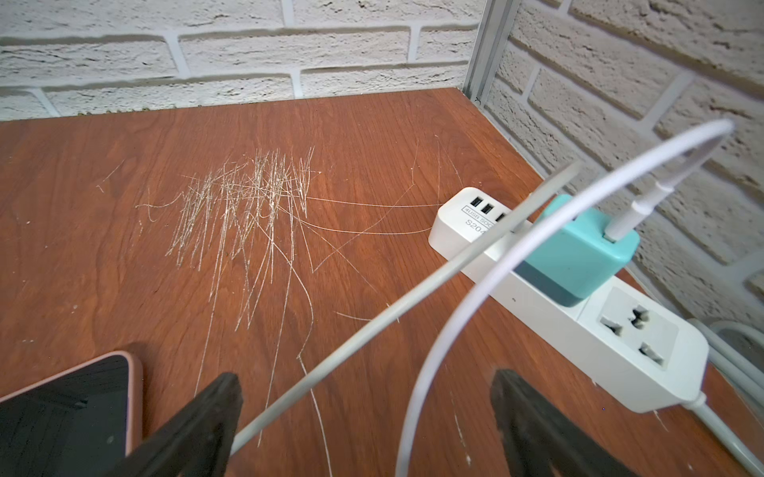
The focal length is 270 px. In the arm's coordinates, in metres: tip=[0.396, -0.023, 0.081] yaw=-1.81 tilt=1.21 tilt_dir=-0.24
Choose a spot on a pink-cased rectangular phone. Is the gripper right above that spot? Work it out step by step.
Pink-cased rectangular phone: pixel (86, 380)
Where the gripper would land: (368, 424)
Error right in the image ≈ -0.155 m
Error up in the image ≈ 0.015 m
Image right, in the arm's axes = (cos(yaw), sin(yaw)) = (cos(-1.81), sin(-1.81)) = (-0.237, -0.972)
Image up, in the arm's axes = (-sin(yaw), cos(yaw)) = (0.972, -0.237)
Move = error right · image right + error up · image up = -0.155 · (-0.237, -0.972) + 0.015 · (0.972, -0.237) = (0.051, 0.147) m
New position = tip + move = (0.396, -0.023) + (0.051, 0.147) = (0.447, 0.124) m
Distance to move = √(0.051² + 0.147²) = 0.156 m
Lined up (within 0.02 m)? 0.156 ≥ 0.02, so no
